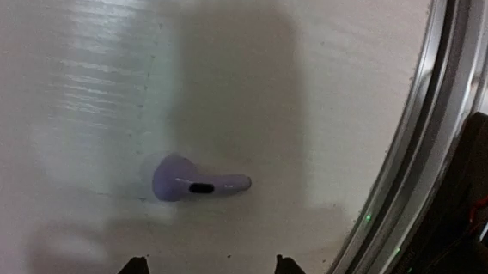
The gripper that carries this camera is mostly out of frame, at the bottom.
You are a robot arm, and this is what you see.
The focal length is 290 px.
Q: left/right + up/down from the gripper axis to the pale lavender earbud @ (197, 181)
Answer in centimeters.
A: It's 0.5 centimeters to the left and 2.8 centimeters up.
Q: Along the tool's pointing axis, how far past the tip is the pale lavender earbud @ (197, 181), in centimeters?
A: That'd be 1.8 centimeters.
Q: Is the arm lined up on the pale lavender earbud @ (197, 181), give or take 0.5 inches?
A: no
